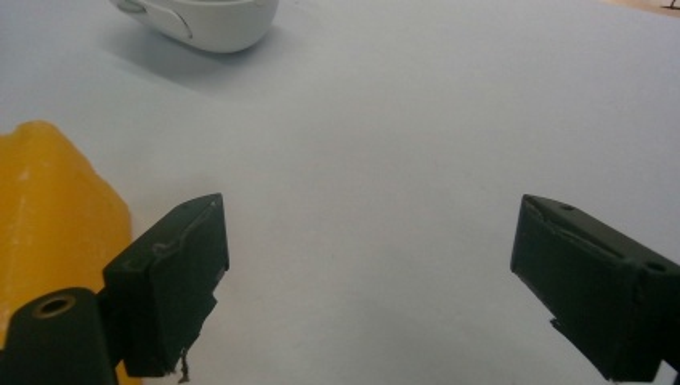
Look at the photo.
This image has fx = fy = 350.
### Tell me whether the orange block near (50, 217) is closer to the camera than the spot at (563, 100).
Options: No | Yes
Yes

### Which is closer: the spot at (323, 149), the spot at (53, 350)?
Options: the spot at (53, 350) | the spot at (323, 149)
the spot at (53, 350)

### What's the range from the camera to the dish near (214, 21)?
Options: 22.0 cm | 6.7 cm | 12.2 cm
22.0 cm

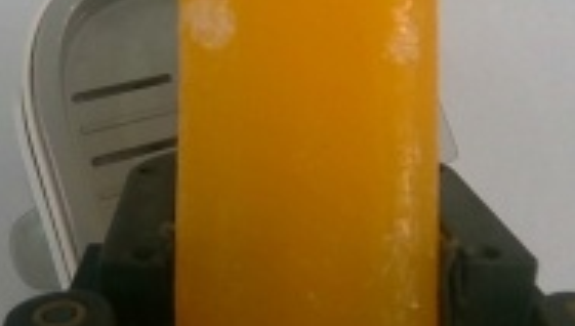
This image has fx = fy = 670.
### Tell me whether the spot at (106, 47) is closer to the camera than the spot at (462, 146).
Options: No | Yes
Yes

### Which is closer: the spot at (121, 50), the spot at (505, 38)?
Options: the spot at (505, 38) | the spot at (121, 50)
the spot at (121, 50)

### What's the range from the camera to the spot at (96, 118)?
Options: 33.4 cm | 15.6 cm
15.6 cm

